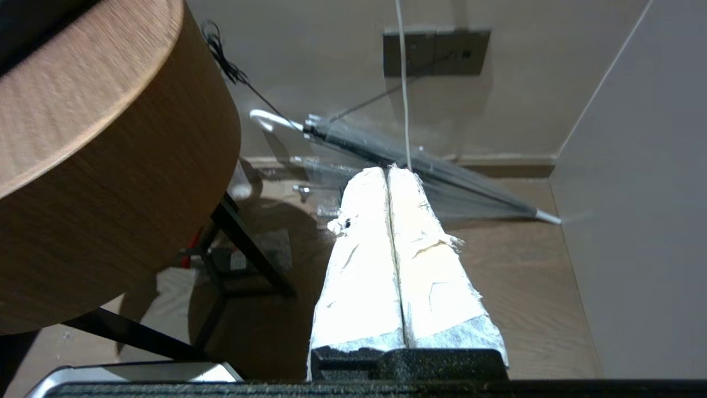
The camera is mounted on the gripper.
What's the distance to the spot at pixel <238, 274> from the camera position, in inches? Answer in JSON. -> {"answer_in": 31.3}
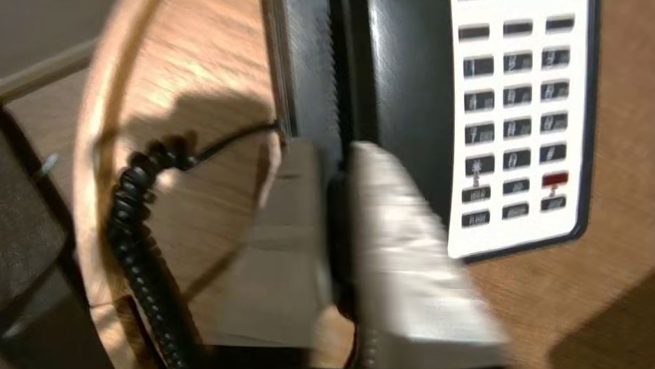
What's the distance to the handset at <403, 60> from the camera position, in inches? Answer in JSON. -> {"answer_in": 6.5}
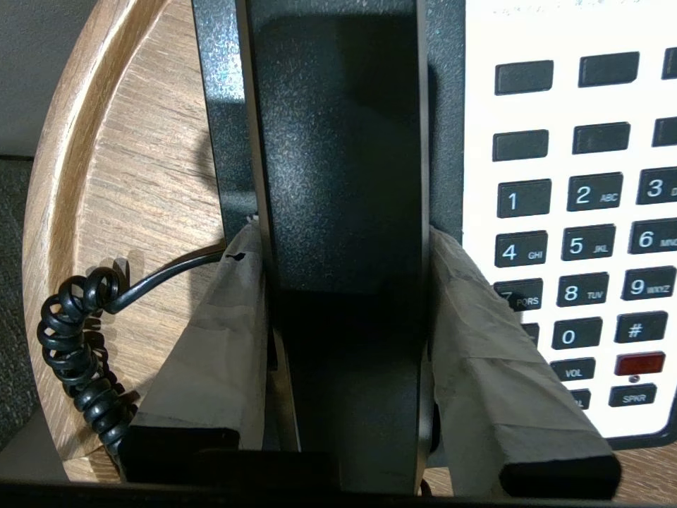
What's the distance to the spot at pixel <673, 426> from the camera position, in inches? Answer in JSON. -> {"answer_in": 6.9}
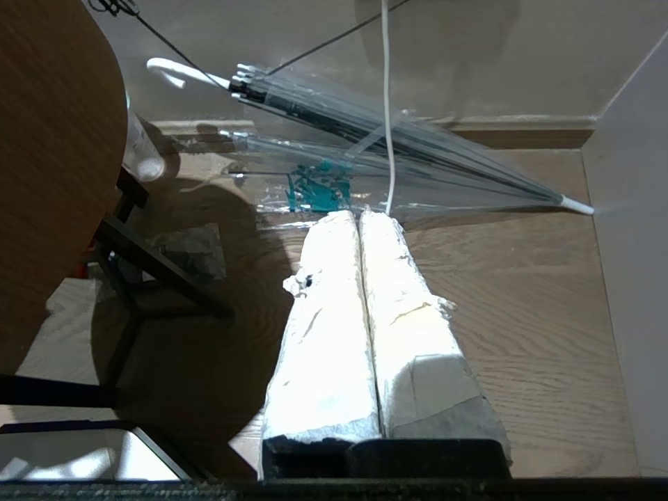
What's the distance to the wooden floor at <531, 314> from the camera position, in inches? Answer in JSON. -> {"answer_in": 28.1}
